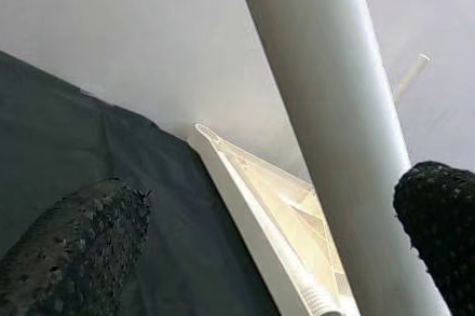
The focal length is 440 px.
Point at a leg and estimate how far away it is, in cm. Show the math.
Pixel: (330, 109)
Edges: (307, 165), (401, 131)
Span in pixels = √((401 − 307)² + (165 − 131)²) = 100 px
Real span ≈ 3.0 cm
Depth = focal length × real span / span in pixels = 440 × 3.0 / 100 = 13.2 cm
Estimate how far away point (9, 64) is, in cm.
57.3
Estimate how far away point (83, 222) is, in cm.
7.3
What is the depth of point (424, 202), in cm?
9.2
